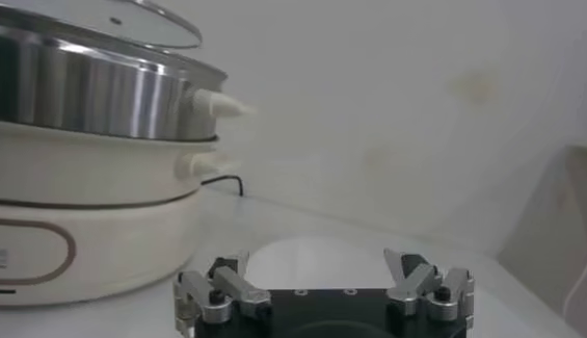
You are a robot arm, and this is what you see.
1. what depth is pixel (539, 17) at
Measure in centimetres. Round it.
64 centimetres.
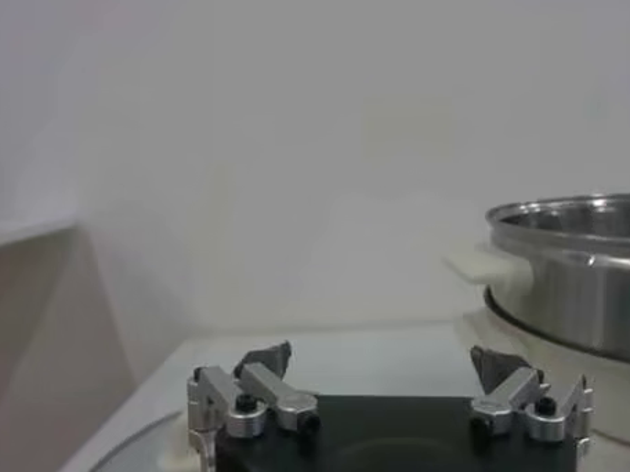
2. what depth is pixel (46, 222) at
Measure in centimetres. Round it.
75 centimetres.
